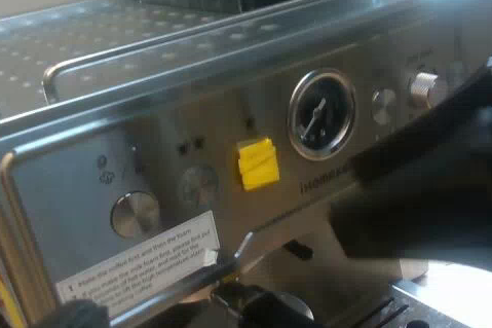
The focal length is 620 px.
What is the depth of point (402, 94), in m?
0.340
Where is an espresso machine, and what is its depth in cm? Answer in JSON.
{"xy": [126, 104], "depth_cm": 23.2}
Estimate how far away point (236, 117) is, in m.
0.268
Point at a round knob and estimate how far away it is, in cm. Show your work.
Location: (136, 211)
Edges: (111, 214), (158, 214)
Span in pixels = 158 - 111 = 47 px
Actual span ~ 1.9 cm
Depth = focal length * actual span / span in pixels = 620 * 1.9 / 47 = 25.1 cm
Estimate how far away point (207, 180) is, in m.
0.265
